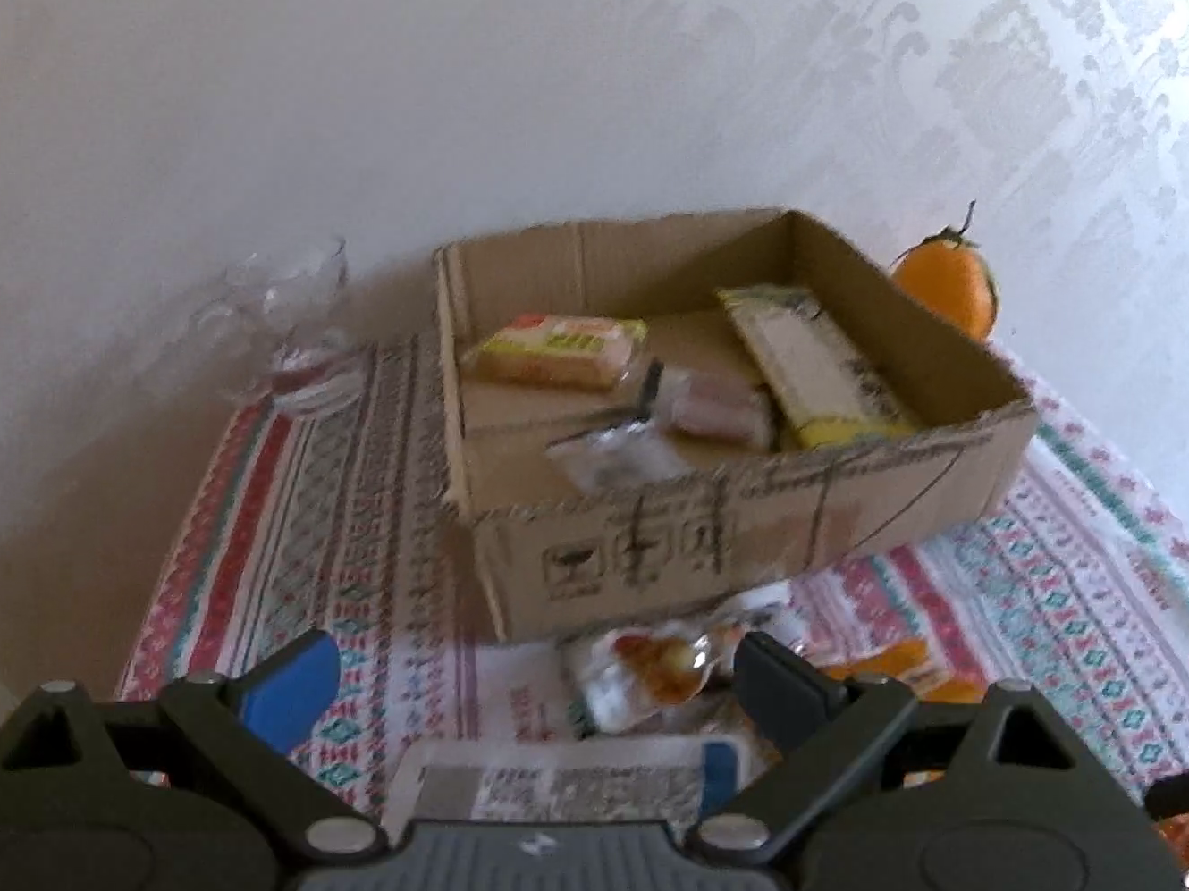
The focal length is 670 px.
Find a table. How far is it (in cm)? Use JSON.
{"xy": [1082, 597], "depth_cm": 22.8}
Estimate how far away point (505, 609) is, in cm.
23.5
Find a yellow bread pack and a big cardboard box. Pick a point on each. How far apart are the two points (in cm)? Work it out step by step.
Yellow bread pack: at (559, 351), depth ≈ 35.6 cm
Big cardboard box: at (724, 543), depth ≈ 23.2 cm
Difference in the image plane ≈ 10.8 cm
Depth difference = 35.6 - 23.2 = 12.4 cm
Distance = sqrt(difference in the image plane^2 + depth difference^2) = sqrt(10.8^2 + 12.4^2) = 16.4 cm
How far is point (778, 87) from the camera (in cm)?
36.5
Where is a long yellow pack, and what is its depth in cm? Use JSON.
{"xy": [822, 374], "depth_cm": 32.9}
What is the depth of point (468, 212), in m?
0.405
